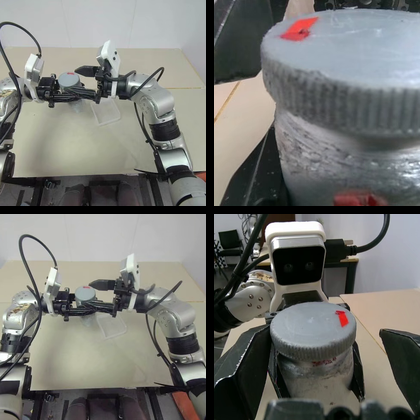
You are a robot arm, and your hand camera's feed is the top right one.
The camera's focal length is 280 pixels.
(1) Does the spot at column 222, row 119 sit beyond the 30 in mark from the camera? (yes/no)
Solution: No
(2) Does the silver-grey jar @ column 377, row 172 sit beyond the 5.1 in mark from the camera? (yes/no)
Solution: No
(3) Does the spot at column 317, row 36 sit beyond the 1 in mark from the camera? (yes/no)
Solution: Yes
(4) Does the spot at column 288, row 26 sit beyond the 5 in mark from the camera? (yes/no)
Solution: No
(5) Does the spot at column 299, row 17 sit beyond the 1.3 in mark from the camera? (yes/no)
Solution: Yes
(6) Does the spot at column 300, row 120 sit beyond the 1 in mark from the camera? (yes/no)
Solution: Yes
